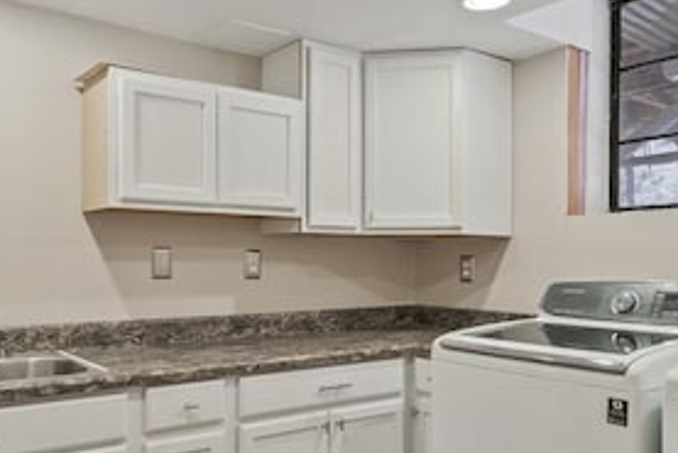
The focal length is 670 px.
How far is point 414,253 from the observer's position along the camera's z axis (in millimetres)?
3436

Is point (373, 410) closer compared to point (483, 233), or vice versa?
point (373, 410)

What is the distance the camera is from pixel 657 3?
8.82 ft

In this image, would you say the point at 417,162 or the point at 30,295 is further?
the point at 417,162

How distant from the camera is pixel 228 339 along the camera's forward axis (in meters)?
2.71

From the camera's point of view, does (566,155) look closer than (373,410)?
No

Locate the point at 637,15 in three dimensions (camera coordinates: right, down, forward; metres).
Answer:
(1.18, -0.83, 2.76)

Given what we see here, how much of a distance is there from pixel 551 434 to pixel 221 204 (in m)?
1.40

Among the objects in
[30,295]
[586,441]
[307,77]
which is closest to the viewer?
[586,441]

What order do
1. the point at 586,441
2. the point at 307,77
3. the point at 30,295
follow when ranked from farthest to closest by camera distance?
the point at 307,77, the point at 30,295, the point at 586,441

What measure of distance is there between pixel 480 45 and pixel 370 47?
0.46 metres

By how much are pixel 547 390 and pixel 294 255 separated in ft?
4.93

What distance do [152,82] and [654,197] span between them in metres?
1.93

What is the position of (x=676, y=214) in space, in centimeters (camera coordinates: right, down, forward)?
(120, -4, 243)

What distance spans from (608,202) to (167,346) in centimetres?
187

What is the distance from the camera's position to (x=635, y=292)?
227 centimetres

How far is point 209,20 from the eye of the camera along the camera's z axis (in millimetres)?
2546

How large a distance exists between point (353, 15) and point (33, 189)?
1.32 metres

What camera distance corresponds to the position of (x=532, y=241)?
2.93 m

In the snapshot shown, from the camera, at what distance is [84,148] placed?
2.46 m

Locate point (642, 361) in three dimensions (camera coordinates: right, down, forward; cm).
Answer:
(73, 33, 163)

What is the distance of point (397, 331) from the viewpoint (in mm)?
3117

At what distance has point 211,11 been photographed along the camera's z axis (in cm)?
245
